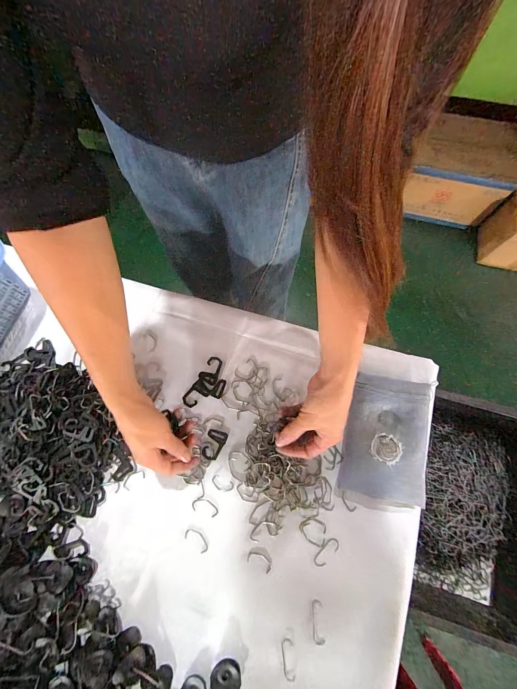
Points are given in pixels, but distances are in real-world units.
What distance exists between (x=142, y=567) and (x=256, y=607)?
0.526ft

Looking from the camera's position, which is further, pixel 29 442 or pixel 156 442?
pixel 29 442

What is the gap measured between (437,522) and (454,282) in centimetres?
100.5

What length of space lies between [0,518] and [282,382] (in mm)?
437

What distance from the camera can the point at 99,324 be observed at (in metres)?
0.292

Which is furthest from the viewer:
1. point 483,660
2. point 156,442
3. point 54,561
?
point 483,660

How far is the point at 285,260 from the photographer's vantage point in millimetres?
526

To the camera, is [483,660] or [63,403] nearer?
[63,403]

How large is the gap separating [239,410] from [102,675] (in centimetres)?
35.0

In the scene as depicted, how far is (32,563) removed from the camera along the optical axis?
37.8 cm

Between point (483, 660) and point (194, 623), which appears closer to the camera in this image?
point (194, 623)

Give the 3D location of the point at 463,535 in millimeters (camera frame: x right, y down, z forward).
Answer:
(329, 308, 459)

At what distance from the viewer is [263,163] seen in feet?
1.217

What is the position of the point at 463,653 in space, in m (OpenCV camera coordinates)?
(0.643, 0.972, 0.897)

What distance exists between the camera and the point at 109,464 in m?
0.416

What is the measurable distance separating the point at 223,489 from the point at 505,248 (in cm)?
122.7

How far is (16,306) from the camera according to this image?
465 millimetres

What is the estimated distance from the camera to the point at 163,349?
462mm

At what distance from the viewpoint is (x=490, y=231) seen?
1.038 m

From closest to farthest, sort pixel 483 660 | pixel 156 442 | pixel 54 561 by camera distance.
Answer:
1. pixel 156 442
2. pixel 54 561
3. pixel 483 660

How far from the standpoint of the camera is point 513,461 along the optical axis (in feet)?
1.692

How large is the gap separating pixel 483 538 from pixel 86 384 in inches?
26.43

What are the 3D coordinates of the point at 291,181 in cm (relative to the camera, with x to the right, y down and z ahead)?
(4.8, -23.7, 41.5)
